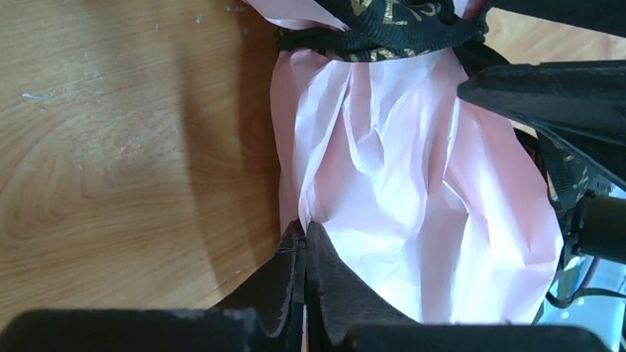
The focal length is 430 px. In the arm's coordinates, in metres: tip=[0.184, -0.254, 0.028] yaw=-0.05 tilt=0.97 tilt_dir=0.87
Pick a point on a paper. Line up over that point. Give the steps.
Paper: at (397, 195)
Spot straight below the gripper: (263, 215)
Gap right in the image ≈ 0.022 m
Gap up in the image ≈ 0.013 m
Image right, in the arm's axes = (cos(yaw), sin(yaw)) = (cos(-0.05), sin(-0.05)) = (0.999, -0.050)
Image up, in the arm's axes = (-sin(yaw), cos(yaw)) = (0.050, 0.999)
Move = gap right × image right + gap up × image up = 0.022 × (0.999, -0.050) + 0.013 × (0.050, 0.999) = (0.023, 0.012) m
Target = tip + move = (0.184, -0.254) + (0.023, 0.012) = (0.207, -0.242) m
Distance to move = √(0.023² + 0.012²) = 0.026 m
Already lined up (within 0.02 m)? 0.026 ≥ 0.02, so no
